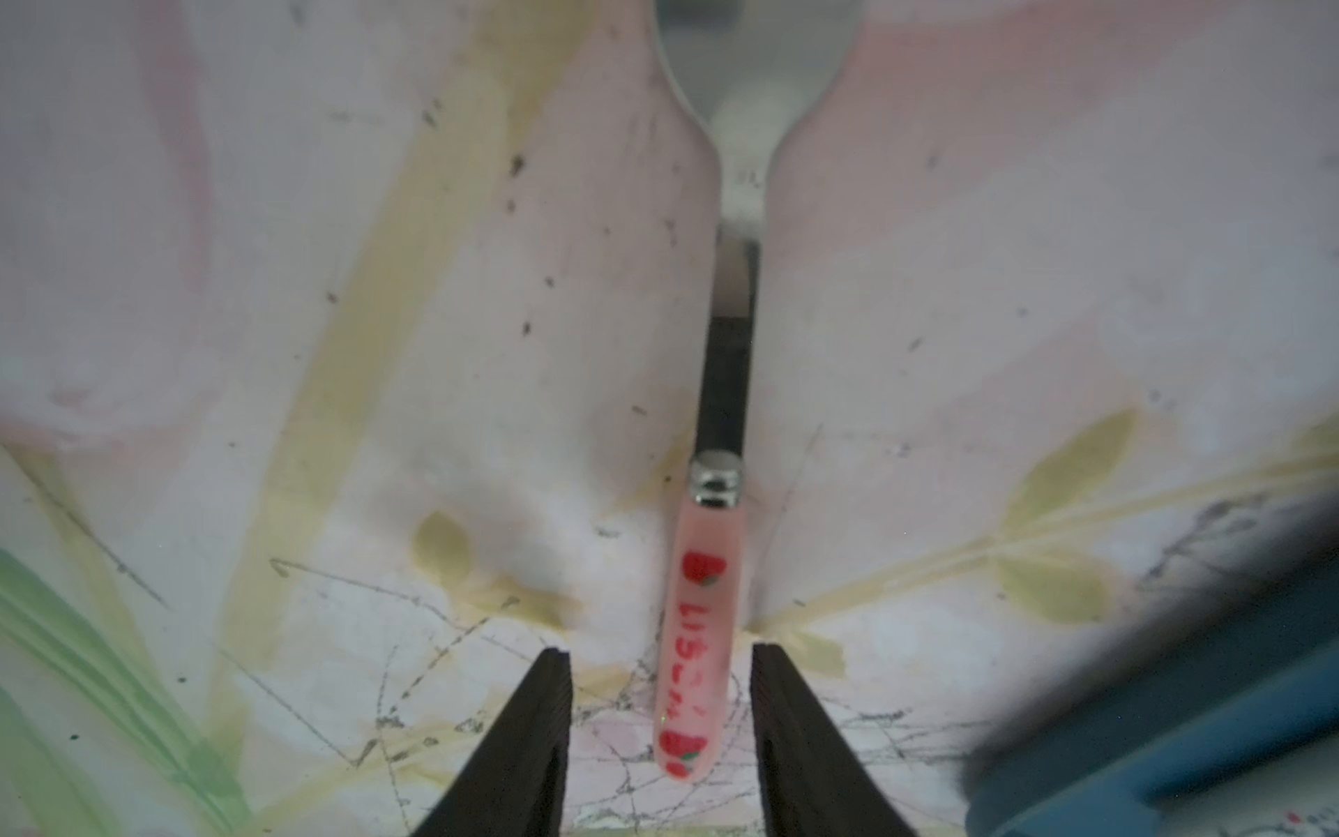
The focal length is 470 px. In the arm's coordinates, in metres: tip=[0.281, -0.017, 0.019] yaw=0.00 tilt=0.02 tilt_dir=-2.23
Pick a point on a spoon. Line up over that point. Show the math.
Spoon: at (750, 56)
Spot straight below the gripper: (663, 675)
Offset right in the picture ≈ 0.010 m
Offset up in the picture ≈ 0.097 m
Picture right, in the arm's axes = (cos(yaw), sin(yaw)) = (cos(0.00), sin(0.00)) = (1.000, 0.000)
Picture up, in the arm's axes = (-sin(yaw), cos(yaw)) = (0.000, 1.000)
Move = offset right × picture right + offset up × picture up = 0.010 × (1.000, 0.000) + 0.097 × (0.000, 1.000) = (0.010, 0.097) m
Goal = tip + move = (0.281, -0.017) + (0.010, 0.097) = (0.291, 0.080) m
Distance to move = √(0.010² + 0.097²) = 0.098 m
Already lined up (within 0.02 m)? 0.098 ≥ 0.02, so no
